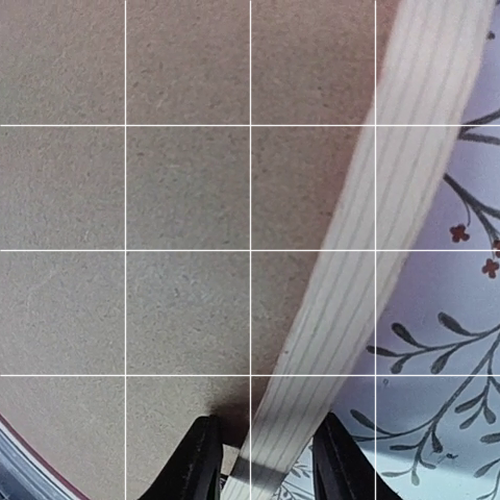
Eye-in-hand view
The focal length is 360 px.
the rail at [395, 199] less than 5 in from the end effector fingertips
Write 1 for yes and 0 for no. 1
